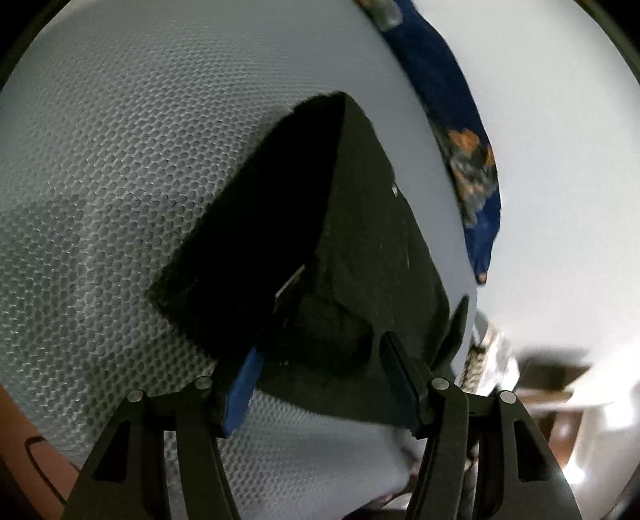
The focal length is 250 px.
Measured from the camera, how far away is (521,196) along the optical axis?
0.517 meters

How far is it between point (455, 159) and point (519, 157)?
8.69 inches

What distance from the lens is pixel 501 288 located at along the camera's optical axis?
866 mm

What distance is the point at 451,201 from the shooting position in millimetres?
496

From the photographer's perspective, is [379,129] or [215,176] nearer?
[215,176]

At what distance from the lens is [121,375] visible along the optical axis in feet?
0.234

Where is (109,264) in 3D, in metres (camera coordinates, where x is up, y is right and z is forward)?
(0.002, -0.083, 0.071)

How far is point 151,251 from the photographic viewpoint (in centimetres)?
8.5

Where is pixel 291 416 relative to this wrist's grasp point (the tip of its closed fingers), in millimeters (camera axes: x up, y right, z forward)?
(-67, -20, 18)

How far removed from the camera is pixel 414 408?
0.067 meters

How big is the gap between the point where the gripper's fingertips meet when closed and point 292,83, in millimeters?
170

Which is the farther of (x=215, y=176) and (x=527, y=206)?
(x=527, y=206)

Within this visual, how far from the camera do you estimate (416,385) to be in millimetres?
74

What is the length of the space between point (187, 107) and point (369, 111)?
0.197 meters

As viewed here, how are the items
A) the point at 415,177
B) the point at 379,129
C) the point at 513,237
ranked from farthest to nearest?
the point at 513,237 > the point at 415,177 > the point at 379,129

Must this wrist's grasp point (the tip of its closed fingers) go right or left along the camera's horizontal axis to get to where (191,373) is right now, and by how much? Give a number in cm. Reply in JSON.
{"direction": "left", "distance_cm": 6.0}

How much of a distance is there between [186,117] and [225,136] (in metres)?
0.024

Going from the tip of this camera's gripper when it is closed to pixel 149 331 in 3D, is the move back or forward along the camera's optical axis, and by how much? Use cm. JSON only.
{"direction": "back", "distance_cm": 4.6}

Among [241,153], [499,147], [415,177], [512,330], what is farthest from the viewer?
[512,330]

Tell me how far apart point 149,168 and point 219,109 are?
2.01 inches

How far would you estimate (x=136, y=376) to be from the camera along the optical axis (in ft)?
0.253

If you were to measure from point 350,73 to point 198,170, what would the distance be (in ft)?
0.678

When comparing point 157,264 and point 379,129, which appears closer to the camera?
point 157,264

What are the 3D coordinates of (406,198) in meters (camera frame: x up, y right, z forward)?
(0.087, 0.106, 0.282)

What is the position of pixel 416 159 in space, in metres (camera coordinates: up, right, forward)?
(0.162, 0.141, 0.319)

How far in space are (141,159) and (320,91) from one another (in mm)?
151

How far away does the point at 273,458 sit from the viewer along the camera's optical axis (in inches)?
5.20
